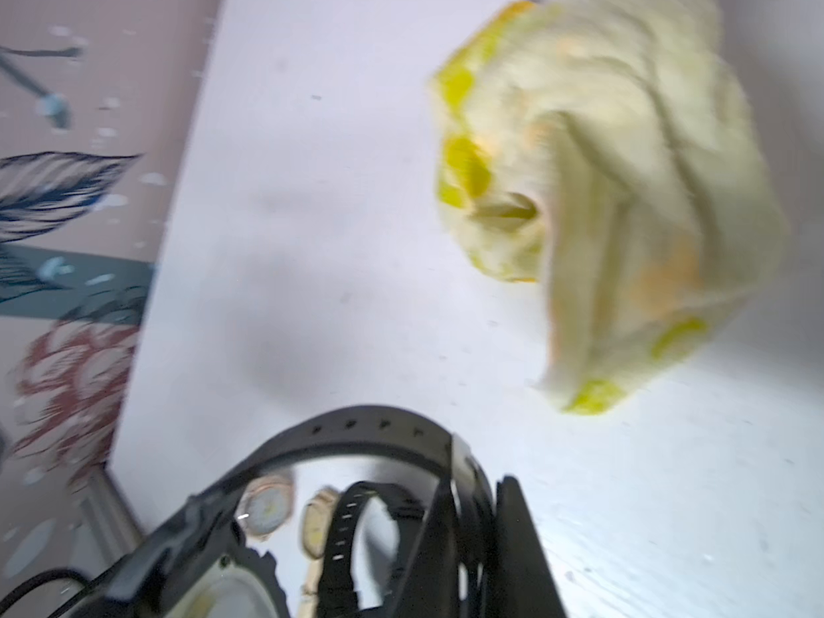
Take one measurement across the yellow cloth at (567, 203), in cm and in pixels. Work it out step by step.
True size ≈ 13.7 cm
Edge pixels: (456, 239), (756, 144)
Apparent size = √((756 − 456)² + (239 − 144)²) = 315 px
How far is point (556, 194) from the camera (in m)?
0.162
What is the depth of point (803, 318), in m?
0.163
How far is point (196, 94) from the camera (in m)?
0.688
